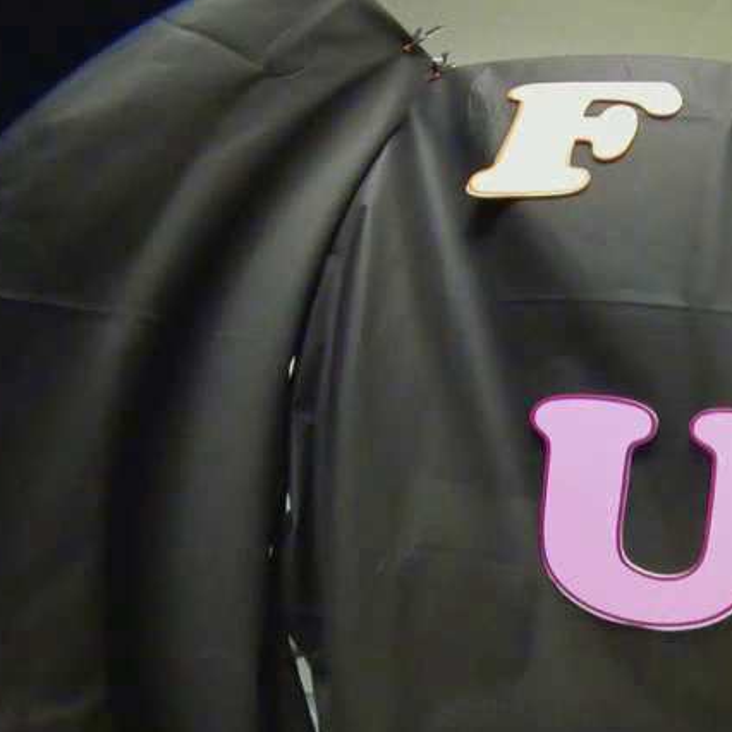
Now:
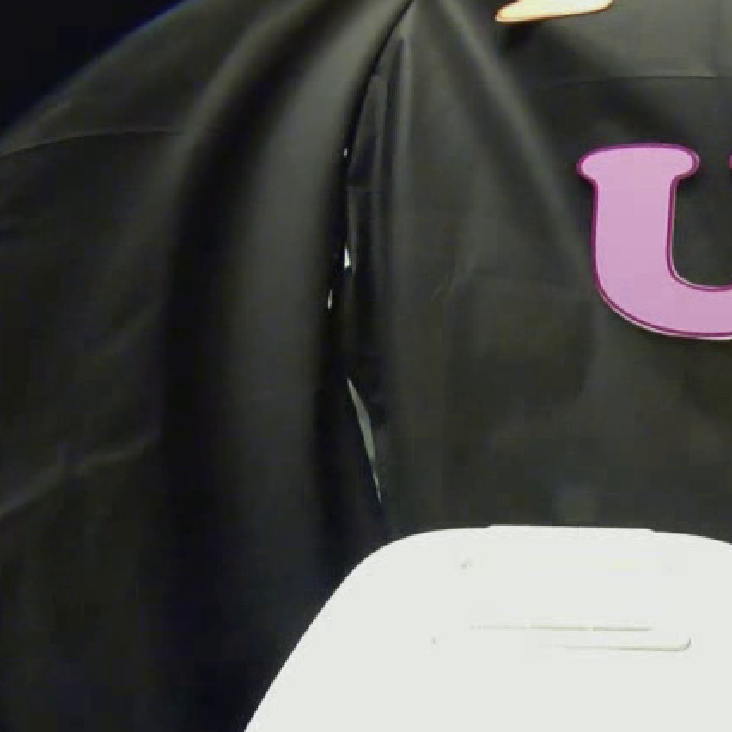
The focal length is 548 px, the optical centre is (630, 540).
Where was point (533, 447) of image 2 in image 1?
[475, 721]
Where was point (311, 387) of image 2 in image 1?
[254, 650]
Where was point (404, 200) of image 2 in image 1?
[350, 441]
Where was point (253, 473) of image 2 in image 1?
[198, 723]
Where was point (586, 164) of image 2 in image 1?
[541, 414]
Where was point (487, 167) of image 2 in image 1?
[436, 414]
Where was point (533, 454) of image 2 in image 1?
[475, 727]
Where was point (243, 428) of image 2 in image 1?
[186, 681]
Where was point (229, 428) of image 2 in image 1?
[173, 680]
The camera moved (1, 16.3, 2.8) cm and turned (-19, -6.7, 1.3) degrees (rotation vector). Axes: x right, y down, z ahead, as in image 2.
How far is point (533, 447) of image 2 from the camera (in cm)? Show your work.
Match in image 1: (475, 721)
Lens distortion: too large to triangulate
Depth ≈ 64.5 cm
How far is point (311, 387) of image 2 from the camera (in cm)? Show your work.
Match in image 1: (254, 650)
Lens distortion: too large to triangulate
Depth ≈ 53.7 cm
